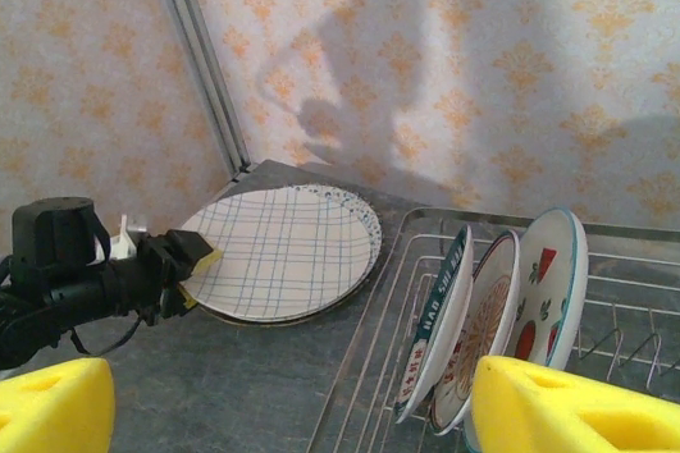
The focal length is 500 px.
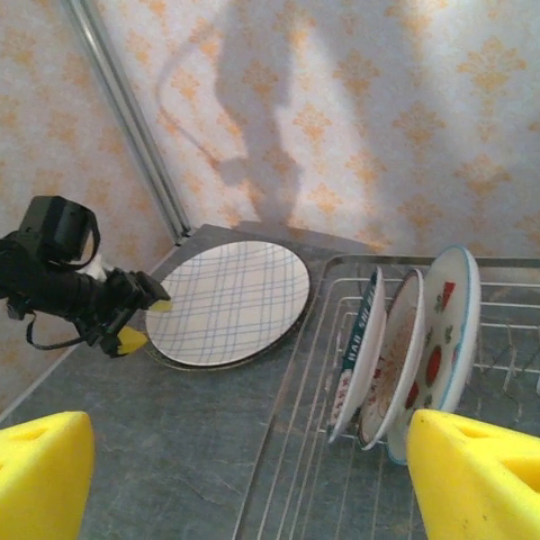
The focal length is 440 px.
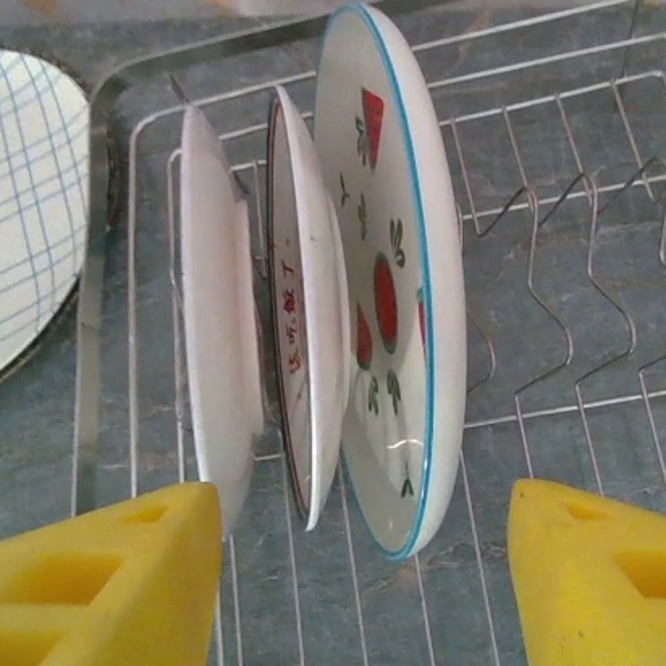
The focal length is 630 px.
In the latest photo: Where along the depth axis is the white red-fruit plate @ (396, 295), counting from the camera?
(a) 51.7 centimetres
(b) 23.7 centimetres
b
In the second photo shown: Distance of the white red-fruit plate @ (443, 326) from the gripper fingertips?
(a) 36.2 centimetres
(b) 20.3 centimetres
a
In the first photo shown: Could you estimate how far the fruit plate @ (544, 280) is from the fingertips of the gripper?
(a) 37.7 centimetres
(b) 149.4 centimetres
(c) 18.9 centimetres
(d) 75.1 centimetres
a
